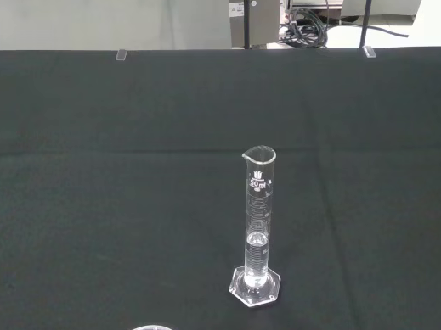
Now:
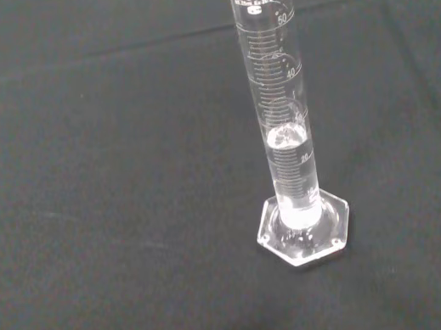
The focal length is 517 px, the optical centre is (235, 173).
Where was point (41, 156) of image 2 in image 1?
[92, 217]
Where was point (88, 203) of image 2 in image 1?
[126, 253]
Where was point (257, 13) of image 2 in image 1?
[257, 191]
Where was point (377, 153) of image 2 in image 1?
[299, 250]
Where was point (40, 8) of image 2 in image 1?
[84, 103]
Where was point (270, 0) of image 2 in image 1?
[264, 187]
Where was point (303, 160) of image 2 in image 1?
[263, 252]
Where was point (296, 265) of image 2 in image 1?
[249, 306]
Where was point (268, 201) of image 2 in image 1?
[236, 269]
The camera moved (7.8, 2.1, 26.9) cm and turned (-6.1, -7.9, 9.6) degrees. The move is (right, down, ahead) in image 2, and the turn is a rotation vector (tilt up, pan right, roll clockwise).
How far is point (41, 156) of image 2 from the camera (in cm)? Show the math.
In image 1: (92, 217)
Lens distortion: small
Corrected for the turn = (92, 217) rotated by (6.1, 7.9, -9.6) degrees = (171, 178)
Shift in x = 171 − 41 = 130 px
Pixels from centre = 171 − 235 = -64 px
Depth = (focal length × move right − pixels from centre × move ahead) ÷ shift = (517 × 7.8 − (-64) × 26.9) ÷ 130 = (4032.6 − (-1721.6)) ÷ 130 = 5754.2 ÷ 130 = 44.3 cm
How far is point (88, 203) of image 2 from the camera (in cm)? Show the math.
In image 1: (126, 253)
Lens distortion: small
Corrected for the turn = (126, 253) rotated by (6.1, 7.9, -9.6) degrees = (209, 207)
Shift in x = 209 − 88 = 121 px
Pixels from centre = 209 − 235 = -26 px
Depth = (focal length × move right − pixels from centre × move ahead) ÷ shift = (517 × 7.8 − (-26) × 26.9) ÷ 121 = (4032.6 − (-699.4)) ÷ 121 = 4732 ÷ 121 = 39.1 cm
